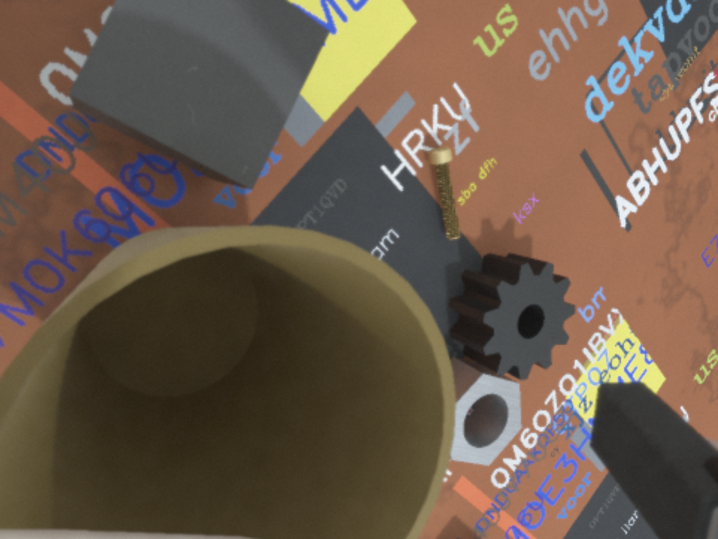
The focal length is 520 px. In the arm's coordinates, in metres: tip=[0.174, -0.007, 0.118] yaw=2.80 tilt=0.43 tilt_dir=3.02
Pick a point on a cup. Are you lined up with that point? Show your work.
Cup: at (224, 400)
Going straight down, the gripper lands at: (182, 285)
Gap right in the picture ≈ 0.008 m
Gap up in the picture ≈ -0.038 m
Picture right, in the arm's axes = (cos(yaw), sin(yaw)) = (cos(2.80), sin(2.80)) = (-0.942, 0.335)
Picture up, in the arm's axes = (-sin(yaw), cos(yaw)) = (-0.335, -0.942)
Move = gap right · picture right + gap up · picture up = 0.008 · (-0.942, 0.335) + (-0.038) · (-0.335, -0.942) = (0.005, 0.038) m
Goal = tip + move = (0.174, -0.007) + (0.005, 0.038) = (0.179, 0.031) m
Length of the move = √(0.005² + 0.038²) = 0.038 m
Lined up (within 0.02 m)? 0.038 ≥ 0.02, so no
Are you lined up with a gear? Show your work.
Gear: at (505, 309)
Going straight down, the gripper lands at: (182, 285)
Gap right in the picture ≈ 0.124 m
Gap up in the picture ≈ -0.023 m
Picture right, in the arm's axes = (cos(yaw), sin(yaw)) = (cos(2.80), sin(2.80)) = (-0.942, 0.335)
Picture up, in the arm's axes = (-sin(yaw), cos(yaw)) = (-0.335, -0.942)
Move = gap right · picture right + gap up · picture up = 0.124 · (-0.942, 0.335) + (-0.023) · (-0.335, -0.942) = (-0.109, 0.063) m
Goal = tip + move = (0.174, -0.007) + (-0.109, 0.063) = (0.065, 0.056) m
Length of the move = √((-0.109)² + 0.063²) = 0.126 m
Lined up (within 0.02 m)? 0.126 ≥ 0.02, so no
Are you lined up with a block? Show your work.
Block: at (199, 58)
Going straight down, the gripper lands at: (182, 285)
Gap right in the picture ≈ 0.003 m
Gap up in the picture ≈ 0.067 m
Picture right, in the arm's axes = (cos(yaw), sin(yaw)) = (cos(2.80), sin(2.80)) = (-0.942, 0.335)
Picture up, in the arm's axes = (-sin(yaw), cos(yaw)) = (-0.335, -0.942)
Move = gap right · picture right + gap up · picture up = 0.003 · (-0.942, 0.335) + 0.067 · (-0.335, -0.942) = (-0.025, -0.062) m
Goal = tip + move = (0.174, -0.007) + (-0.025, -0.062) = (0.149, -0.069) m
Length of the move = √((-0.025)² + (-0.062)²) = 0.067 m
Lined up (within 0.02 m)? 0.067 ≥ 0.02, so no
